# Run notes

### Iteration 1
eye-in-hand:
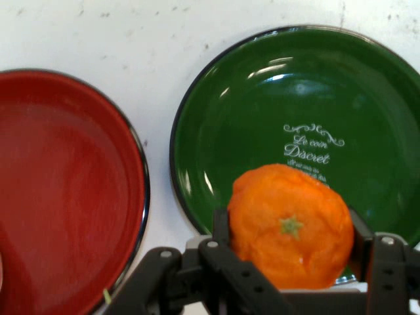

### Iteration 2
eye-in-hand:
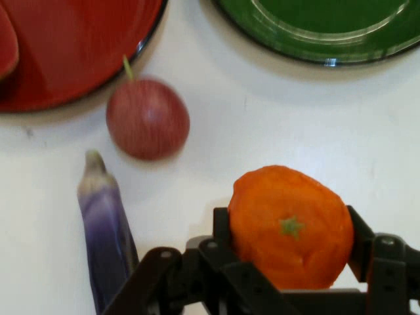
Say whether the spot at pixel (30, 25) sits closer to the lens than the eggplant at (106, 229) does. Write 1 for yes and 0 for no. 0
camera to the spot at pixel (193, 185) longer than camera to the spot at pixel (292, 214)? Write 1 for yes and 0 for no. 1
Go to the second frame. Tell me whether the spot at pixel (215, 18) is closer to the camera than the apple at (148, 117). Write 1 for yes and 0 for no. 0
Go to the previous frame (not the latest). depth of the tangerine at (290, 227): About 6.0 inches.
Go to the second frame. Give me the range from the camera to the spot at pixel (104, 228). About 11.2 inches.
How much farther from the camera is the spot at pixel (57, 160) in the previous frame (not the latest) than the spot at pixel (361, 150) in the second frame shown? 2.0 inches.
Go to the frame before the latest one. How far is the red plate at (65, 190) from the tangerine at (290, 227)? About 10.4 inches.
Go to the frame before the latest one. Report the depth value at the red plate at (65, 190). About 14.3 inches.
